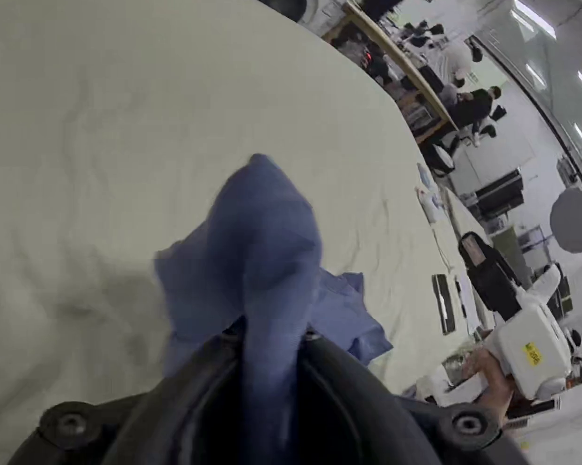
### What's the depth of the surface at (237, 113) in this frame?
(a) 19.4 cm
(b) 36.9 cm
b

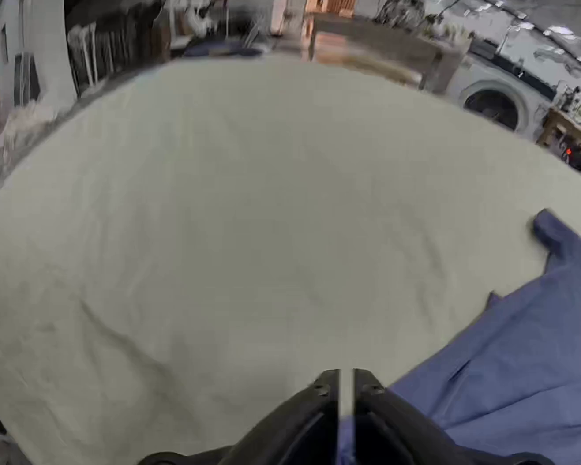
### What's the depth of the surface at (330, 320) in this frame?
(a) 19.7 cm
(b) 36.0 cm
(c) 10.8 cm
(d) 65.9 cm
a

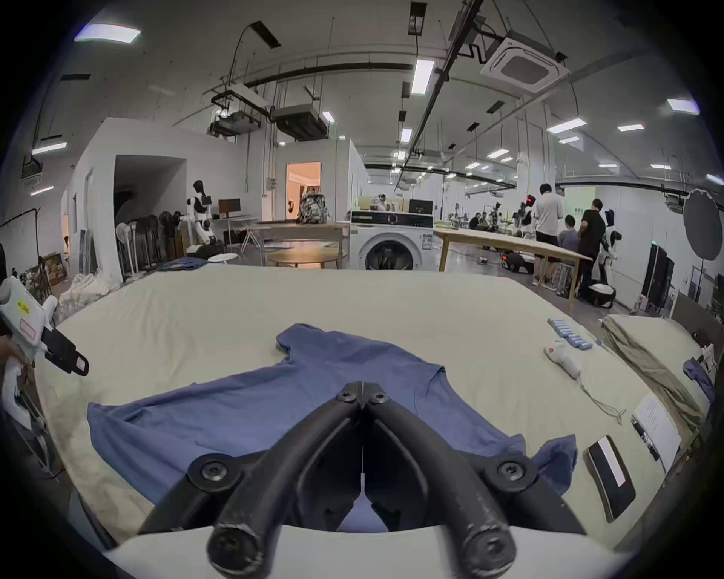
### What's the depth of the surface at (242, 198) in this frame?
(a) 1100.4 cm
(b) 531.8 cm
b

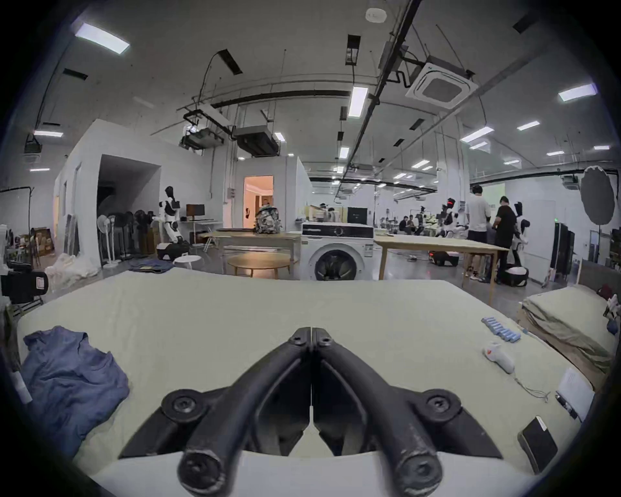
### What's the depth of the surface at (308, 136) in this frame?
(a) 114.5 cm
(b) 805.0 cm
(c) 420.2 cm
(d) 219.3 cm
b

